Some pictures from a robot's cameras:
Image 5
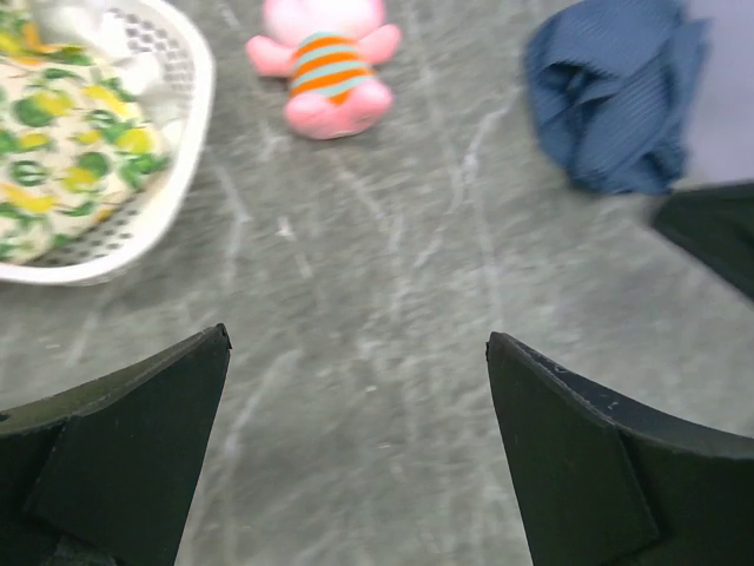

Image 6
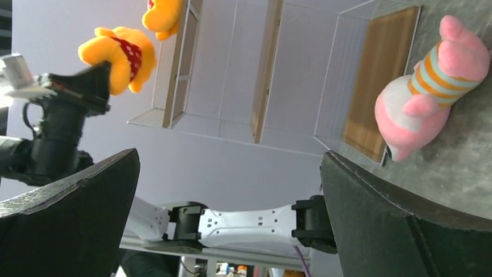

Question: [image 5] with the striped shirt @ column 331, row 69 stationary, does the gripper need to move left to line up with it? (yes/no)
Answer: Yes.

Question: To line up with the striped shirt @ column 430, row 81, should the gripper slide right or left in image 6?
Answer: Right.

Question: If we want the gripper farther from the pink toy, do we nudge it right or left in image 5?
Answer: Right.

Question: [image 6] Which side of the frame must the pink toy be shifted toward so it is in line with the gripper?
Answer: Left.

